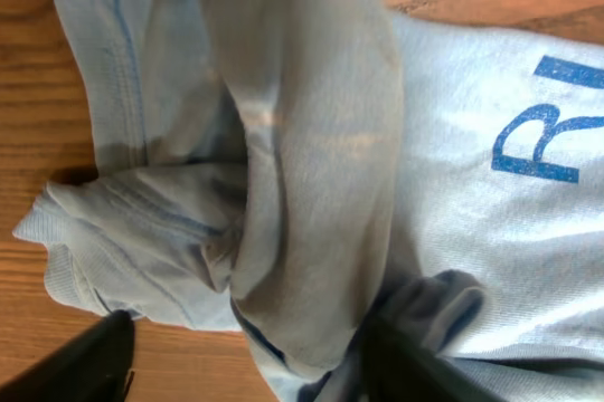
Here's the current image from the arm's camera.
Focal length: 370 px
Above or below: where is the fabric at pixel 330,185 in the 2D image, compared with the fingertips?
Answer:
Above
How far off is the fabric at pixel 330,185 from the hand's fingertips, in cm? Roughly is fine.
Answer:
About 4 centimetres
